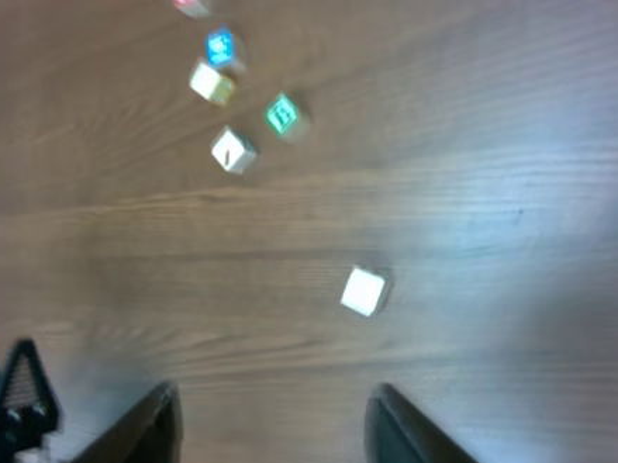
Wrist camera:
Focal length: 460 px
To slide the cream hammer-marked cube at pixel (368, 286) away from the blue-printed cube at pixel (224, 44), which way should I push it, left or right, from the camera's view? right
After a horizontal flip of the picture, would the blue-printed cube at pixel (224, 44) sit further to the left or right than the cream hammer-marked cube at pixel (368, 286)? right
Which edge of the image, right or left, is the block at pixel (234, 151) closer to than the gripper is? left
